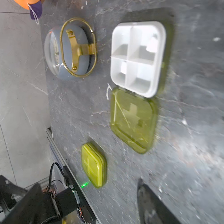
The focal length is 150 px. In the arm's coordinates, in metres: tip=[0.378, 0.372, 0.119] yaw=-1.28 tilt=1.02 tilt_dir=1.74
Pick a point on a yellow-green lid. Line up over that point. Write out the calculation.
Yellow-green lid: pixel (132, 121)
Spot straight below the gripper: (186, 138)
Error right in the picture ≈ -0.060 m
Error up in the picture ≈ -0.006 m, ignoring height (the point only appears above the landing spot because of the viewpoint)
Picture right, in the arm's axes = (cos(yaw), sin(yaw)) = (cos(-1.28), sin(-1.28)) = (0.287, -0.958)
Picture up, in the arm's axes = (-sin(yaw), cos(yaw)) = (0.958, 0.287)
Move = error right · picture right + error up · picture up = -0.060 · (0.287, -0.958) + (-0.006) · (0.958, 0.287) = (-0.023, 0.056) m
Target = tip + move = (0.378, 0.372) + (-0.023, 0.056) = (0.355, 0.428) m
Length of the move = √((-0.023)² + 0.056²) = 0.061 m
Already lined up (within 0.02 m)? 0.061 ≥ 0.02, so no
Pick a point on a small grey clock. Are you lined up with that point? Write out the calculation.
Small grey clock: pixel (71, 49)
Spot straight below the gripper: (186, 138)
Error right in the picture ≈ -0.162 m
Error up in the picture ≈ 0.073 m
Picture right, in the arm's axes = (cos(yaw), sin(yaw)) = (cos(-1.28), sin(-1.28)) = (0.287, -0.958)
Picture up, in the arm's axes = (-sin(yaw), cos(yaw)) = (0.958, 0.287)
Move = error right · picture right + error up · picture up = -0.162 · (0.287, -0.958) + 0.073 · (0.958, 0.287) = (0.023, 0.176) m
Target = tip + move = (0.378, 0.372) + (0.023, 0.176) = (0.401, 0.548) m
Length of the move = √(0.023² + 0.176²) = 0.177 m
Lined up (within 0.02 m)? 0.177 ≥ 0.02, so no
